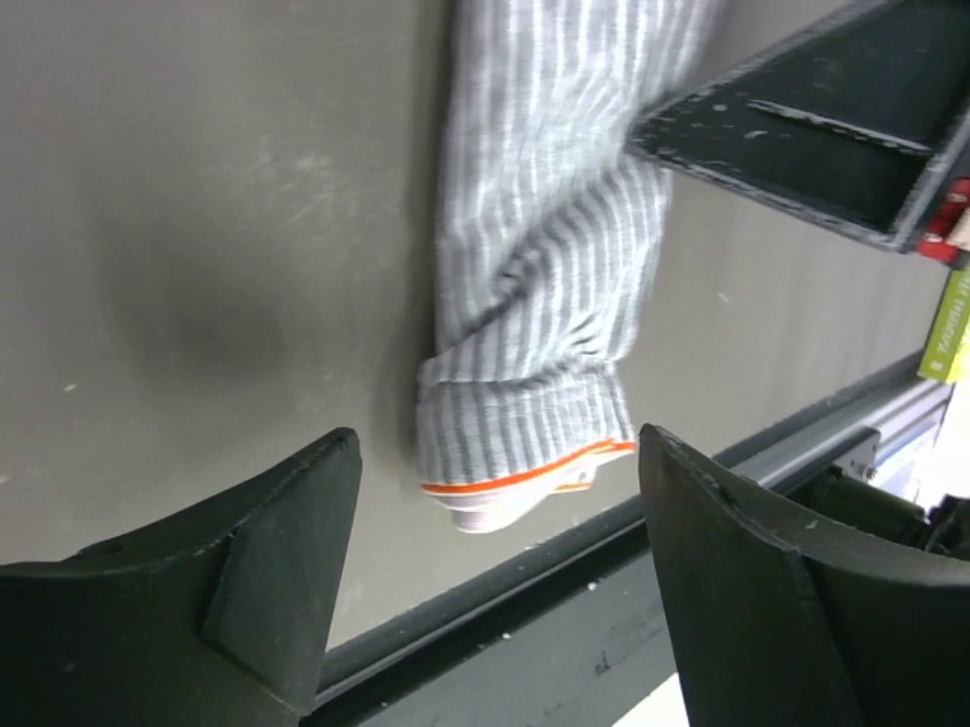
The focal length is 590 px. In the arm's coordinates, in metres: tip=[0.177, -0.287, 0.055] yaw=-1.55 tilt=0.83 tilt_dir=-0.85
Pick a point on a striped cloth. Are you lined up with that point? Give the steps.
Striped cloth: at (550, 215)
Spot straight below the gripper: (437, 406)
Gap right in the picture ≈ 0.044 m
Gap up in the picture ≈ 0.049 m
Picture right, in the arm's axes = (cos(yaw), sin(yaw)) = (cos(-1.55), sin(-1.55)) = (0.021, -1.000)
Picture up, in the arm's axes = (-sin(yaw), cos(yaw)) = (1.000, 0.021)
Move = gap right * picture right + gap up * picture up = 0.044 * (0.021, -1.000) + 0.049 * (1.000, 0.021) = (0.050, -0.043) m
Target = tip + move = (0.177, -0.287) + (0.050, -0.043) = (0.227, -0.330) m
Distance to move = sqrt(0.050^2 + (-0.043)^2) = 0.066 m
Lined up (within 0.02 m)? 0.066 >= 0.02, so no
